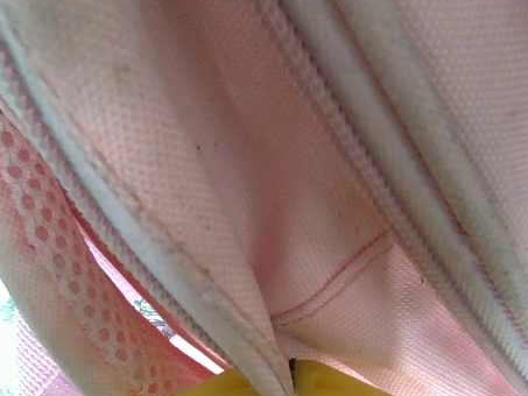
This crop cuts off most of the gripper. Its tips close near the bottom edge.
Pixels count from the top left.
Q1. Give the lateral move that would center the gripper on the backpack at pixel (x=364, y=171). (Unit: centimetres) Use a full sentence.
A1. The lateral offset of the backpack at pixel (x=364, y=171) from the gripper fingertips is 1 cm right.

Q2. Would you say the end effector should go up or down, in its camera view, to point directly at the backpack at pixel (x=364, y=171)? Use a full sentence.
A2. Going by the hand-eye camera, the hand must shift toward the backpack at pixel (x=364, y=171) up.

